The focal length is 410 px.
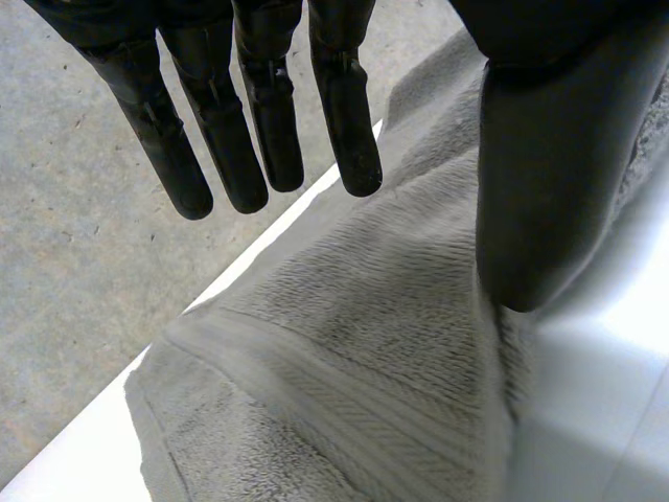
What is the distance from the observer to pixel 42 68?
488mm

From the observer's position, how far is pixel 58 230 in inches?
19.57

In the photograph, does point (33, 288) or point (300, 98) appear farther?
point (300, 98)

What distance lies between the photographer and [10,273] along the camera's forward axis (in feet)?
1.564

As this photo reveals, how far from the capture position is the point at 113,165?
1.714 ft

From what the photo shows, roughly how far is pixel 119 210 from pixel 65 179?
0.229 ft

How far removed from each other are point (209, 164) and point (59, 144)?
17.9cm

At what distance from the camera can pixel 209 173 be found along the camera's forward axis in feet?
1.886

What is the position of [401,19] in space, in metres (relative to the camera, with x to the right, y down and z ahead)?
(0.117, -0.416, 0.721)

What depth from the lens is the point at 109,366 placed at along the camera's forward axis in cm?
52.3

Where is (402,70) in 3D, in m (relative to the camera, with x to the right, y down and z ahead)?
(0.119, -0.325, 0.722)

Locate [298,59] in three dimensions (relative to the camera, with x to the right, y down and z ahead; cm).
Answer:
(-5.8, -30.4, 63.5)

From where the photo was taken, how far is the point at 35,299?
487 mm

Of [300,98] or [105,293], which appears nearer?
[105,293]

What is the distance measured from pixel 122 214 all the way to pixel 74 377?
0.211 metres

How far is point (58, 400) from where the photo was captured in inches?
19.64

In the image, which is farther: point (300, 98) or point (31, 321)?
point (300, 98)

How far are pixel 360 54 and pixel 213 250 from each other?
40.3 cm

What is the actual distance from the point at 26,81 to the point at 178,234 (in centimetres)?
24.6

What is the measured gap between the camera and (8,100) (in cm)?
47.4

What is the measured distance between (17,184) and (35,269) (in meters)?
0.101
